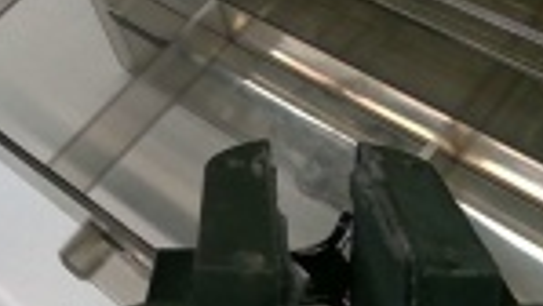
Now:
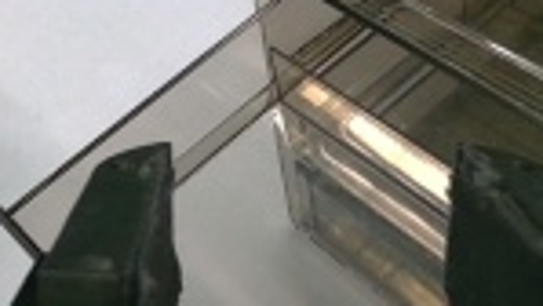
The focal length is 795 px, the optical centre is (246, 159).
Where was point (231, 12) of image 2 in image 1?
out of view
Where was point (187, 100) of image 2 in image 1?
out of view
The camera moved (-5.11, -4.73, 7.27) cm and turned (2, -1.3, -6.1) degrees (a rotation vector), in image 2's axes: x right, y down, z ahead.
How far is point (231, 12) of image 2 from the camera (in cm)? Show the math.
In image 1: out of view, so can't triangulate
Depth ~ 31.1 cm
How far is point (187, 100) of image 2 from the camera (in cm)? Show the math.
In image 1: out of view, so can't triangulate
Depth ~ 16.2 cm
